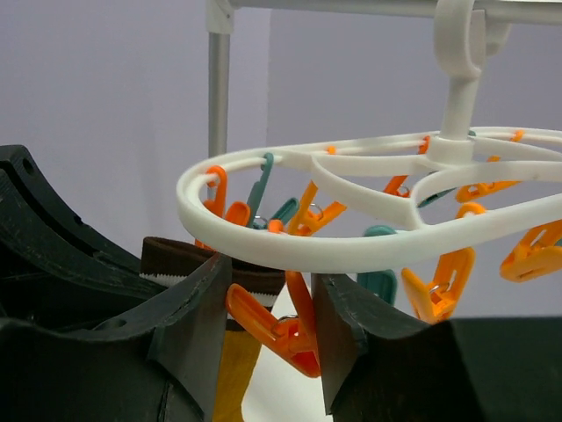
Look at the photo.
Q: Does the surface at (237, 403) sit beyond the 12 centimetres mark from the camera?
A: yep
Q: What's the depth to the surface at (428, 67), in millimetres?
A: 431 millimetres
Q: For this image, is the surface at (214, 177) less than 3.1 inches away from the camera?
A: nope
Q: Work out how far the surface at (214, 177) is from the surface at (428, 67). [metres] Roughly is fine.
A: 0.37 metres
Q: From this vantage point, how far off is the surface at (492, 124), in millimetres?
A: 398 millimetres
